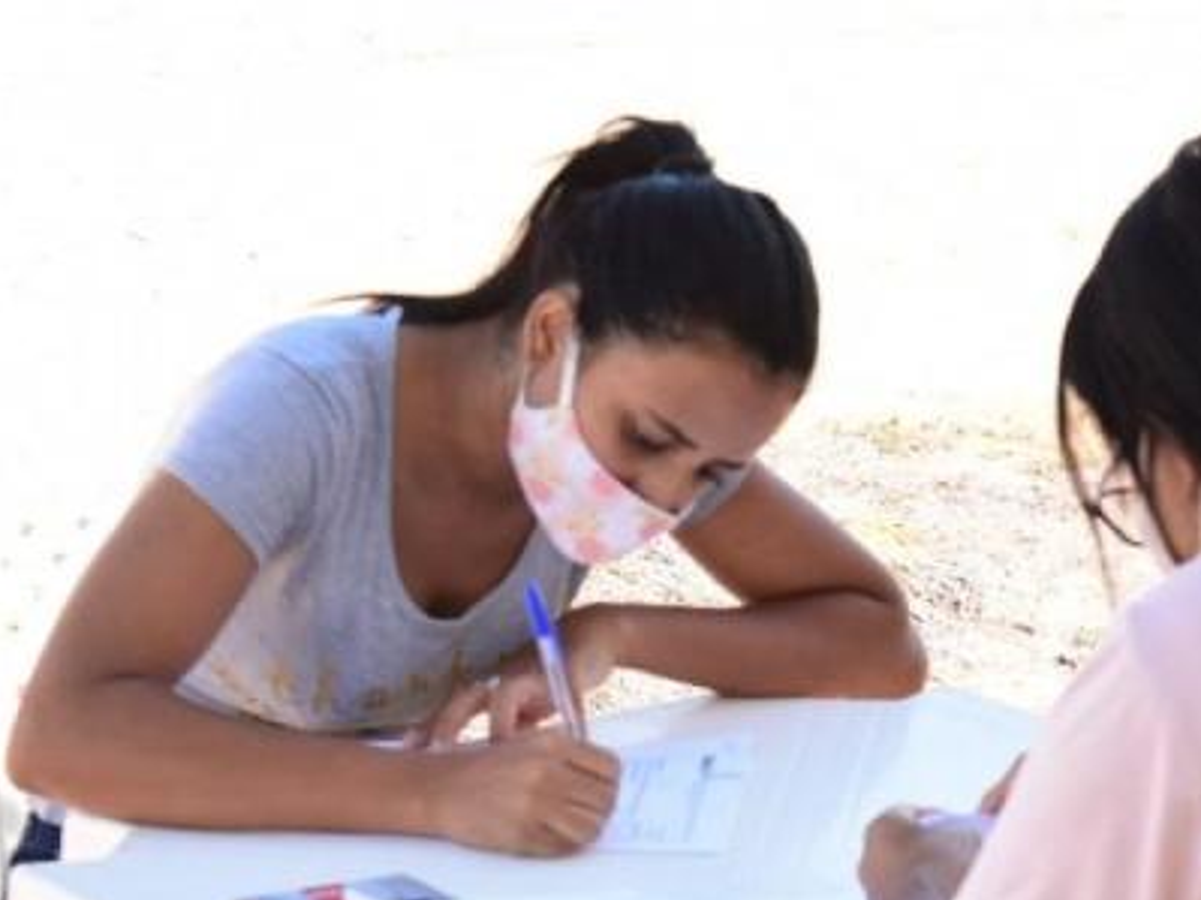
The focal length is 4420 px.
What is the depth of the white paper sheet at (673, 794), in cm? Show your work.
Edge pixels: (599, 846), (746, 742)
Real size ≈ 13.0 cm
Size in pixels = √((746 - 599)² + (846 - 742)²) = 180 px
Distance = focal length × real size / size in pixels = 4420 × 13.0 / 180 = 319.2 cm
